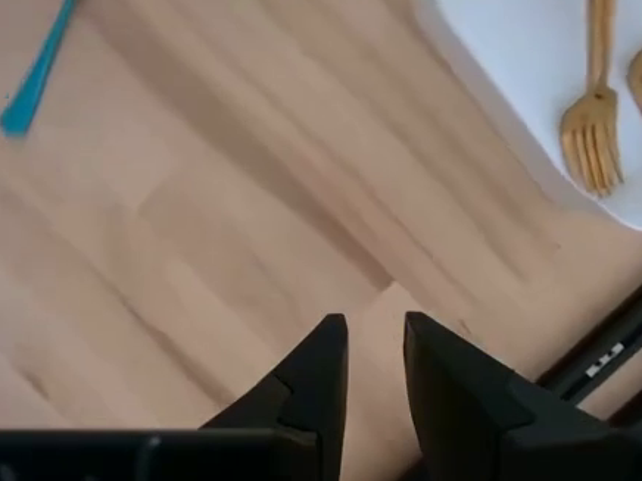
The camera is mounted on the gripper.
To aim at the white bin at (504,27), must I shift up or down in what my camera sees?
up

How far laterally do the gripper fingers have to travel to be aligned with the white bin, in millimeters? Just the number. Count right as positive.
93

The white bin — how far ahead of the fingertips along the approach axis, in millimeters? Just the number.
226

